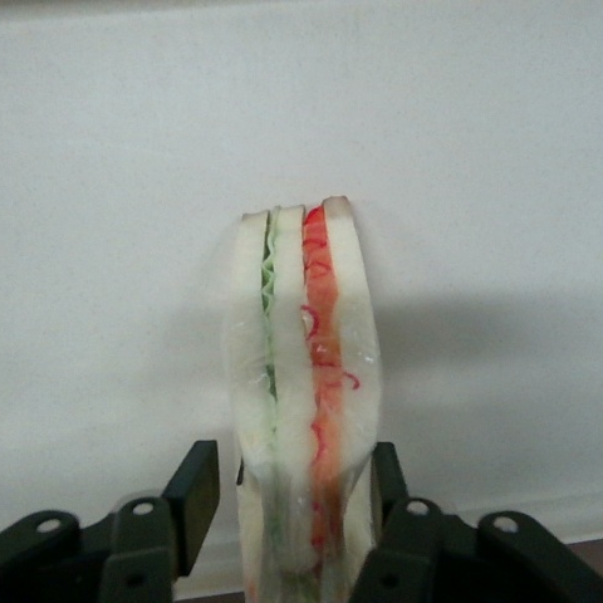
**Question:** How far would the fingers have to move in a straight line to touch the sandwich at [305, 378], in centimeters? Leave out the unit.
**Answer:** 3.0

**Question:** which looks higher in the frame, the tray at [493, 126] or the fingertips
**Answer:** the tray at [493, 126]

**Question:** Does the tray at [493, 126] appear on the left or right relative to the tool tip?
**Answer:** right

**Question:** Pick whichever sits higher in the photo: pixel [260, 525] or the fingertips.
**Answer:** the fingertips

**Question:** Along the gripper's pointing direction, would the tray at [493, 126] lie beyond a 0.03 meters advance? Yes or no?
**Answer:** yes

